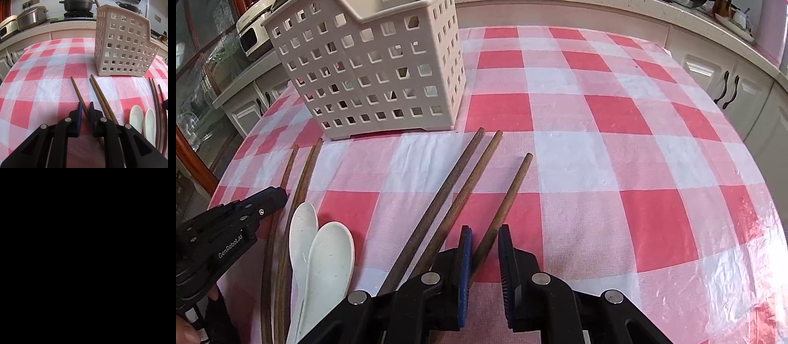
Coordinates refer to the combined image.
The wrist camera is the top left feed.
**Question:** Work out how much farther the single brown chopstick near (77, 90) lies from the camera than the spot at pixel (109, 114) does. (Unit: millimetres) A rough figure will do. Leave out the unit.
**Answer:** 32

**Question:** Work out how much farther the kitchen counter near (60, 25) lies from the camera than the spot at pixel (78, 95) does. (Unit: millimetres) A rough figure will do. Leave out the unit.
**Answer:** 152

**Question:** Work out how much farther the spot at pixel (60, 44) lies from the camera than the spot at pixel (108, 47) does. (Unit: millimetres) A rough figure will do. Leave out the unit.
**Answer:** 194

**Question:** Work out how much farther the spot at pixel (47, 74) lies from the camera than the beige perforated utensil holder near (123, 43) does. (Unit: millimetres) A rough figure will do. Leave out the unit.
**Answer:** 68

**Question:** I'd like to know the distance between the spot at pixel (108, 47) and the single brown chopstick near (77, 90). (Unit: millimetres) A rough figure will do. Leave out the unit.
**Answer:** 97

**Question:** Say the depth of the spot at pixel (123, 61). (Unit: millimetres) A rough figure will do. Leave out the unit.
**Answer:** 145

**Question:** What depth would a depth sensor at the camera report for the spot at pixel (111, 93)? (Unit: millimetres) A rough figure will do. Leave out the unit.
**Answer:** 150

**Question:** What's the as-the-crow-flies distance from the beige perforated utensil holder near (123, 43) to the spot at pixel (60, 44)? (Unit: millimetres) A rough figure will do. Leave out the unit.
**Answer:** 289

